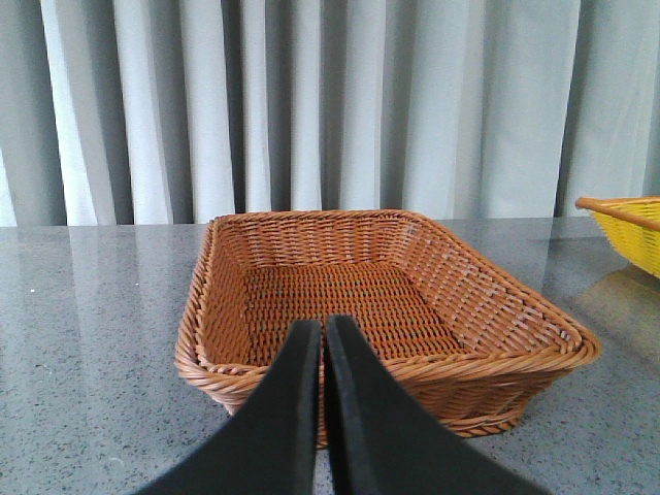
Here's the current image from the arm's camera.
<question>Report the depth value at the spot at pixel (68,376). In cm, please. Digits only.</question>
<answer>36.4</answer>
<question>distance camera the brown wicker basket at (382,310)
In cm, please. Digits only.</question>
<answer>45.5</answer>
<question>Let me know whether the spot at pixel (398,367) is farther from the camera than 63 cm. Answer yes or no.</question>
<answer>No.</answer>
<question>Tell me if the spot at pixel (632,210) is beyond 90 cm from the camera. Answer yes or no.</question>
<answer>No.</answer>
